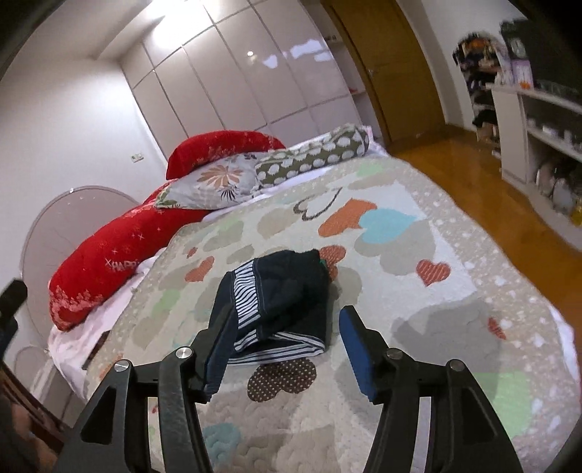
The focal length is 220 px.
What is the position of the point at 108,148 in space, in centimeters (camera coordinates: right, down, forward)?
(-176.1, -100.1, 150.1)

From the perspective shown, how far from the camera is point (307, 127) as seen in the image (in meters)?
1.946

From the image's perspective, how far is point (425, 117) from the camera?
2.089 m

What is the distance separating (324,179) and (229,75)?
6.512ft

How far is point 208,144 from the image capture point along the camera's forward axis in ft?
2.807

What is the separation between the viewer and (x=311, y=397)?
0.181 m

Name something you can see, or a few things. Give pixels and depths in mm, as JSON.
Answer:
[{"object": "heart-patterned quilt", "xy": [418, 254], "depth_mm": 263}, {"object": "red bolster", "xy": [120, 250], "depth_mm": 714}]

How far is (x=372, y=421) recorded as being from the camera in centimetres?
13.8

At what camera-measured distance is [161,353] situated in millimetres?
322

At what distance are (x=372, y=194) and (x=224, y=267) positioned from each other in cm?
34.5

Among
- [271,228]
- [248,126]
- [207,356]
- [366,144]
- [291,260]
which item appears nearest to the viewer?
[207,356]

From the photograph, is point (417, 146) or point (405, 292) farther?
point (417, 146)

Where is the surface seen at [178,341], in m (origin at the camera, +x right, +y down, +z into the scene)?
(-0.188, 0.156, 0.332)

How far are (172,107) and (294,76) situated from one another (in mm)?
1376

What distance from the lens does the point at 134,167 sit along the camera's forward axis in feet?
5.951

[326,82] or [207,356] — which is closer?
[207,356]

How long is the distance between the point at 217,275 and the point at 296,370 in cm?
29.9

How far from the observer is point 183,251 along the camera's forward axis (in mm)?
657
